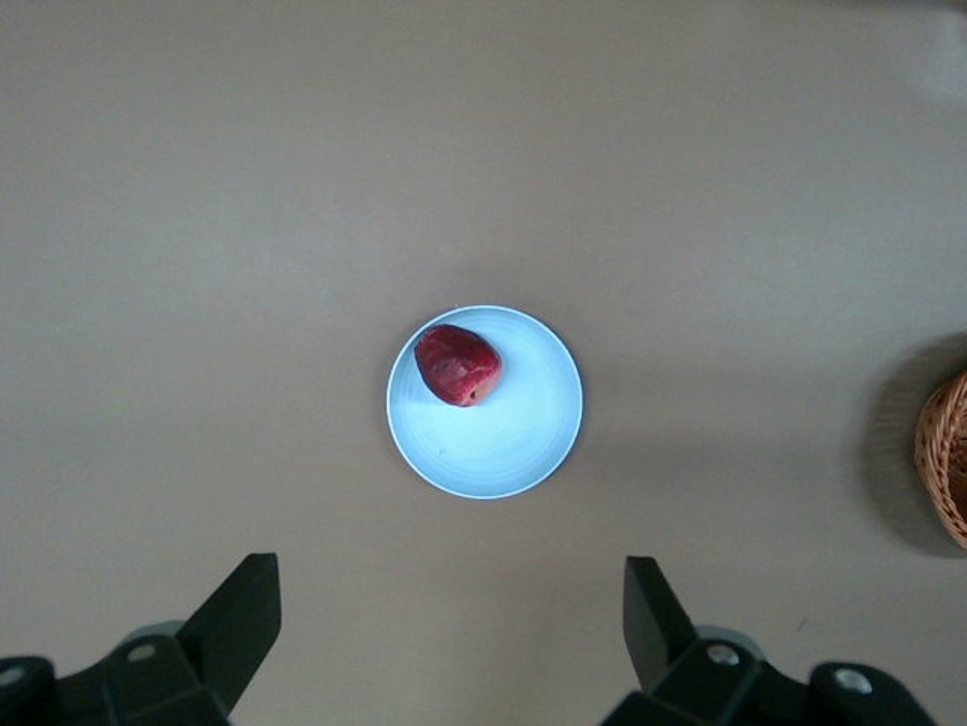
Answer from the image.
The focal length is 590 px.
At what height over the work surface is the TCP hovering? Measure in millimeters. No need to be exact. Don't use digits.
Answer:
Four hundred fifty-eight millimetres.
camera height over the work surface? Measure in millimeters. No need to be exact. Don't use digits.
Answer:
Six hundred fourteen millimetres.
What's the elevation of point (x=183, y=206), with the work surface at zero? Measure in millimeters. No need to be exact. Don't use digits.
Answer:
Zero millimetres.
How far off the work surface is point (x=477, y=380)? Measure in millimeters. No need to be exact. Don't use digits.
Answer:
Sixty-nine millimetres.
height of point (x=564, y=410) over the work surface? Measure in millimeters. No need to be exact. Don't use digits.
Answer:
Seventeen millimetres.
